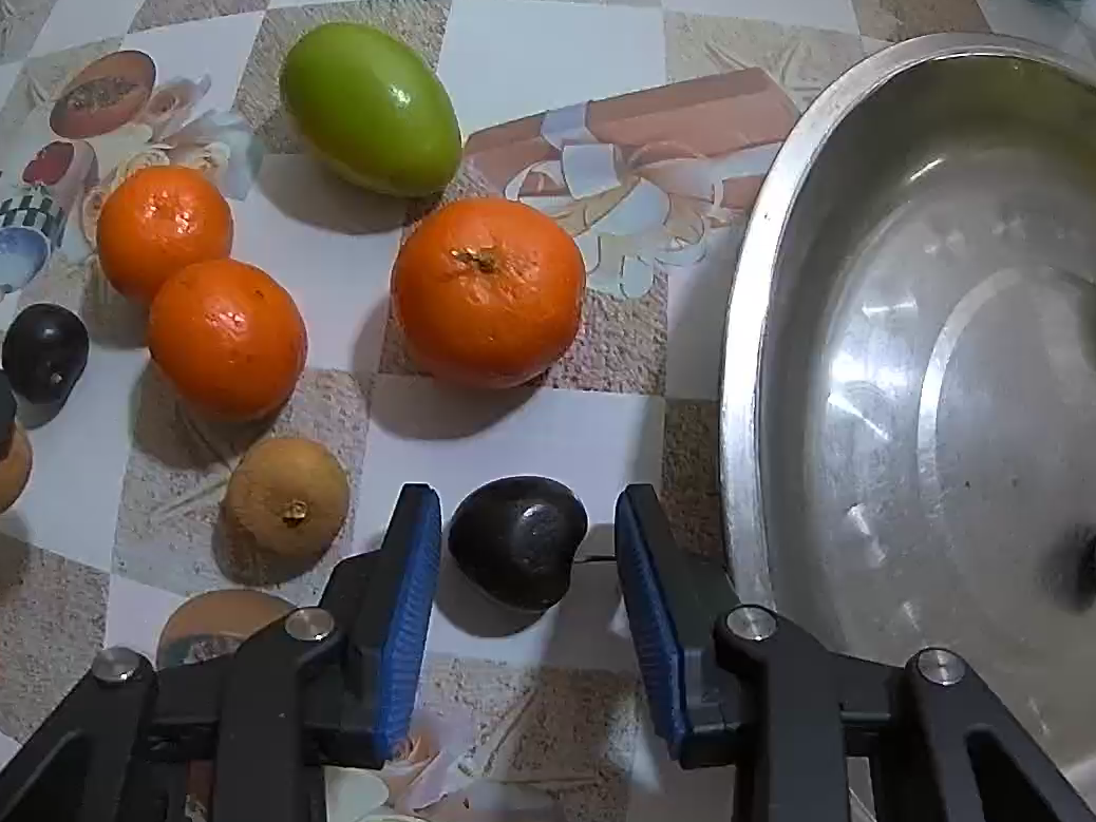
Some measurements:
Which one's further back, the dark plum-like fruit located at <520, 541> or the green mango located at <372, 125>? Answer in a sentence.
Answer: The green mango is the farther one.
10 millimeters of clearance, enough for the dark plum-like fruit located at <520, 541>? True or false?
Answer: False.
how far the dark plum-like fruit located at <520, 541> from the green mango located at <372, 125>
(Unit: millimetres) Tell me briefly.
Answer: roughly 95 millimeters
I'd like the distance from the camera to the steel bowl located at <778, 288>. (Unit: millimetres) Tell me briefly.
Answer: Maybe 118 millimeters.
